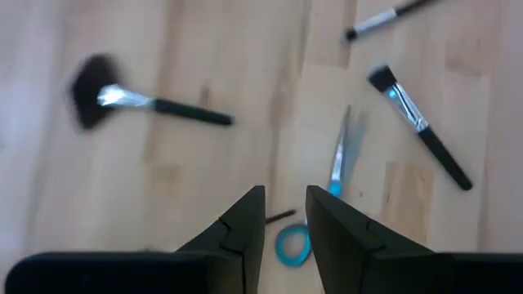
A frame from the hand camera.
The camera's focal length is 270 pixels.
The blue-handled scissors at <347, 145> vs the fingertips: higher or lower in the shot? The blue-handled scissors at <347, 145> is higher in the shot.
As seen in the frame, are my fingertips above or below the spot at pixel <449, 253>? In the frame, the fingertips are above the spot at pixel <449, 253>.
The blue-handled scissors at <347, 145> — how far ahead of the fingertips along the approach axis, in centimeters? It's 12.9 centimeters.
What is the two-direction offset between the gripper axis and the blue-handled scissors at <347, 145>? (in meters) The gripper should go 0.065 meters to the right and 0.023 meters down.
